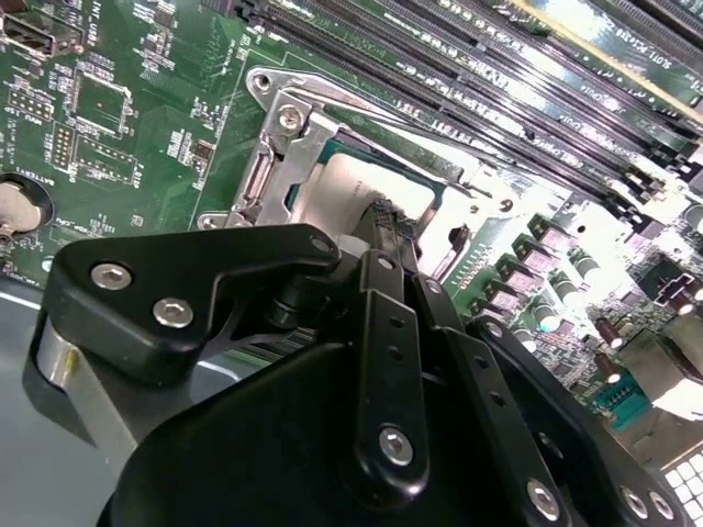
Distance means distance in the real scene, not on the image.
Question: Distance between the spot at (x=315, y=17) and the spot at (x=488, y=109) please
Round it.
Answer: Around 2 inches, point to point.

Question: Which one is closer up, the spot at (x=634, y=444) or the spot at (x=325, y=134)?
Answer: The spot at (x=325, y=134) is nearer the lens.

Question: i need the depth for the cpu cover seen at (x=288, y=135)
Round it.
Answer: 6 inches from the camera.

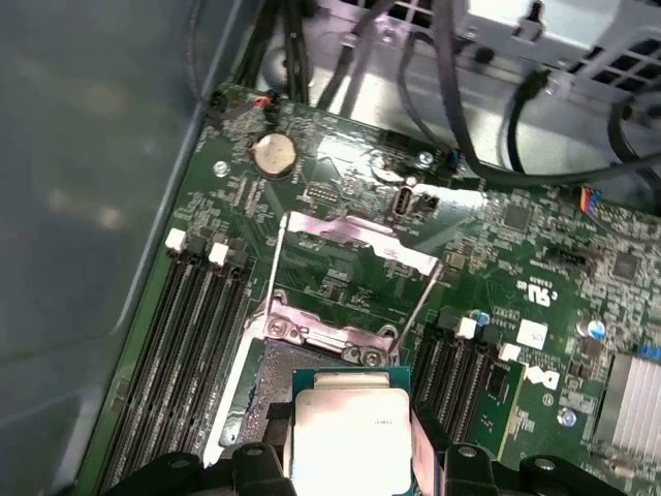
Question: Distance between the cpu cover seen at (x=342, y=229) and the spot at (x=336, y=178) please
Round it.
Answer: Around 1 inch, point to point.

Question: Which one is closer up, the spot at (x=373, y=443) or the cpu cover seen at (x=342, y=229)?
Answer: The spot at (x=373, y=443) is nearer the lens.

Question: i need the depth for the spot at (x=274, y=340)
Round it.
Answer: 8 inches from the camera.

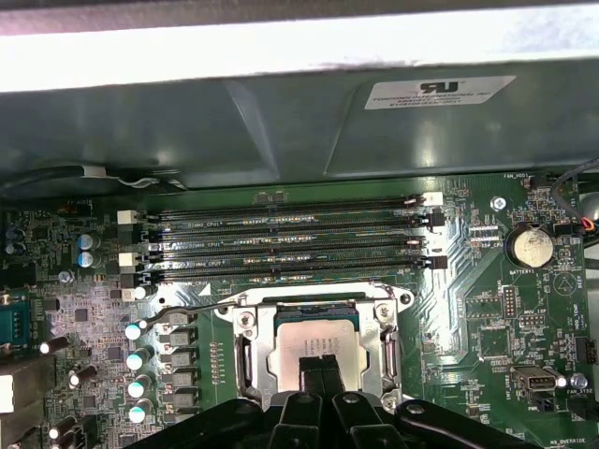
Question: Distance between the grey metal case wall seen at (x=281, y=130) and the green motherboard seen at (x=468, y=317) please
Round it.
Answer: Around 6 inches, point to point.

Question: Which one is closer up, the grey metal case wall seen at (x=281, y=130) or the green motherboard seen at (x=468, y=317)?
Answer: The grey metal case wall is nearer the lens.

Question: i need the depth for the spot at (x=540, y=215)
Round it.
Answer: 8 inches from the camera.

